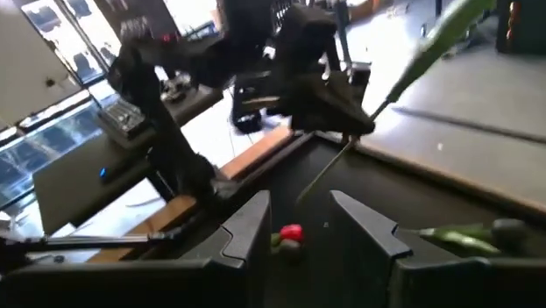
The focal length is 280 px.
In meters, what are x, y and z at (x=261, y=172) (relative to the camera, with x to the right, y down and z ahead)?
(-0.032, 0.052, 0.814)

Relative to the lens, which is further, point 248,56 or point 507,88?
point 507,88

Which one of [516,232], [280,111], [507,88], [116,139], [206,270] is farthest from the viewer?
[507,88]

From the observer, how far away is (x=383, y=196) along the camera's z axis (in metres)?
0.617

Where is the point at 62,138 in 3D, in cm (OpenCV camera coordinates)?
(-215.2, -16.2, 292.4)

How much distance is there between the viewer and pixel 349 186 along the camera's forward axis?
0.676 metres

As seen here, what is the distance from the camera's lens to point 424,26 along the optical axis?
3462 millimetres

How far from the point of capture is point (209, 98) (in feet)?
3.668

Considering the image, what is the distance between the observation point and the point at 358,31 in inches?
166.48

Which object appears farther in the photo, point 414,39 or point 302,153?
point 414,39

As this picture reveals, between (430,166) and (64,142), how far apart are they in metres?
3.412

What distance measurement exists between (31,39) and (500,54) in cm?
418.7

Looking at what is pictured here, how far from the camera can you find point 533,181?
1472 mm

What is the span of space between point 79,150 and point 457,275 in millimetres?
1577

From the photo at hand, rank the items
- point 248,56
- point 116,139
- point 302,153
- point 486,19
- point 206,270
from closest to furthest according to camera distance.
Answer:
1. point 206,270
2. point 248,56
3. point 302,153
4. point 116,139
5. point 486,19

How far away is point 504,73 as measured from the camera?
2.300 meters

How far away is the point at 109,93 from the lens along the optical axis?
123.81 inches

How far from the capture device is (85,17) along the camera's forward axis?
2.922 meters

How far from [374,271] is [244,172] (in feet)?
2.578

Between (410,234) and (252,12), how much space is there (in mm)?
298

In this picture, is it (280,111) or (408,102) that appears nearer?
(280,111)

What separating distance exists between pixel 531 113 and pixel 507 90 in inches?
13.44

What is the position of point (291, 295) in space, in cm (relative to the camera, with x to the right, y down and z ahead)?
(3.4, 25.5, 51.3)
